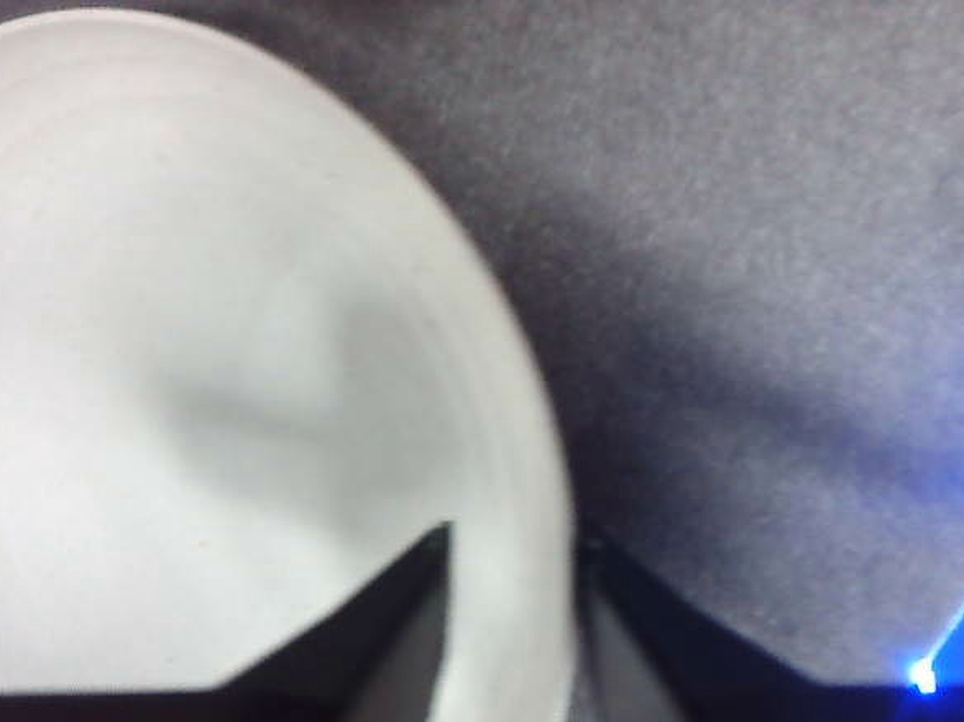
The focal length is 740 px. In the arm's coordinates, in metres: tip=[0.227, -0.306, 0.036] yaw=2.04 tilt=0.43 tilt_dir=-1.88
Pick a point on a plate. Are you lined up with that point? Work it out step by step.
Plate: at (258, 370)
Where the gripper would land: (532, 529)
Error right in the image ≈ -0.061 m
Error up in the image ≈ 0.031 m
Image right, in the arm's axes = (cos(yaw), sin(yaw)) = (cos(2.04), sin(2.04)) = (-0.452, 0.892)
Image up, in the arm's axes = (-sin(yaw), cos(yaw)) = (-0.892, -0.452)
Move = error right · image right + error up · image up = -0.061 · (-0.452, 0.892) + 0.031 · (-0.892, -0.452) = (0.000, -0.068) m
Goal = tip + move = (0.227, -0.306) + (0.000, -0.068) = (0.227, -0.374) m
Length of the move = √(0.000² + (-0.068)²) = 0.068 m
Lined up (within 0.02 m)? 0.068 ≥ 0.02, so no
